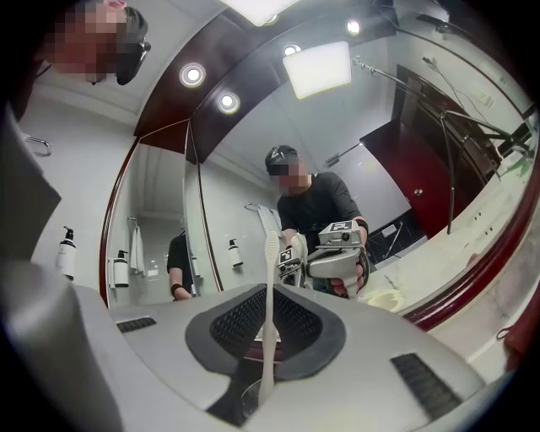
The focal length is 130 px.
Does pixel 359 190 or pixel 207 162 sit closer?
pixel 207 162

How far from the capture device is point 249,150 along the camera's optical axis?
123.8 cm

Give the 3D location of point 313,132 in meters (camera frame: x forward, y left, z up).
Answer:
(1.261, -0.486, 0.993)

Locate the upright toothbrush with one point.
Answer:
[270, 303]

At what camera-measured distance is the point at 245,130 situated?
1012 millimetres

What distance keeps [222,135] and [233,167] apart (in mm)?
523

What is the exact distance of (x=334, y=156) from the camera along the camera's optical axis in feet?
5.709

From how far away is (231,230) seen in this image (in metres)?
0.864

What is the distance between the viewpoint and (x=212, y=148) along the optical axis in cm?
86.7

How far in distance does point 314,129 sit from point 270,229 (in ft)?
3.984

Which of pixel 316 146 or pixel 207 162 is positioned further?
pixel 316 146

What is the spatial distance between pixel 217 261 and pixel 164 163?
984 millimetres

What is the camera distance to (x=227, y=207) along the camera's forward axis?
3.149ft

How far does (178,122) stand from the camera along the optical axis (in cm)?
57.4

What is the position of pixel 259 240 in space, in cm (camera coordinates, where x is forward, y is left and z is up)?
(108.2, 10.1, -18.1)

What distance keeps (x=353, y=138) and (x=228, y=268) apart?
2147 mm

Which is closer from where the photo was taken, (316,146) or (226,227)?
(226,227)

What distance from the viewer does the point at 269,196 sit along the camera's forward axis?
1818 mm
